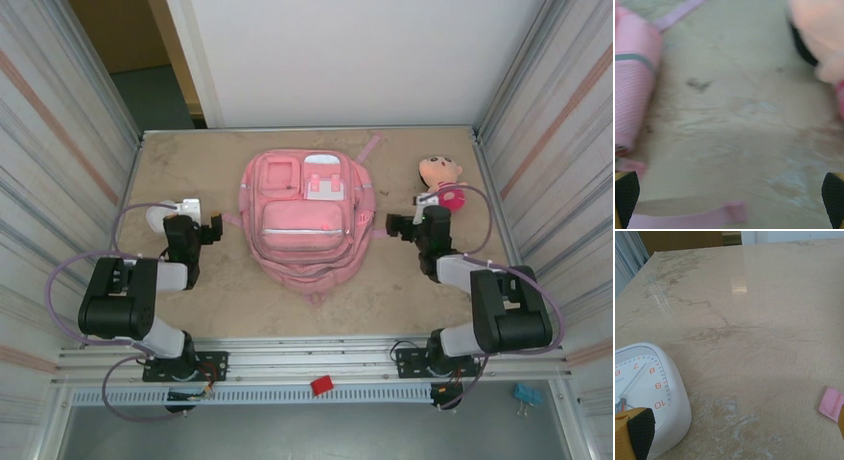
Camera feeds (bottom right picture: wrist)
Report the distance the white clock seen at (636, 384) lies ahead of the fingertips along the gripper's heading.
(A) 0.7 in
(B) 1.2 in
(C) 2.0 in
C

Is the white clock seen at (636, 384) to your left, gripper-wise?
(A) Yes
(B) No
A

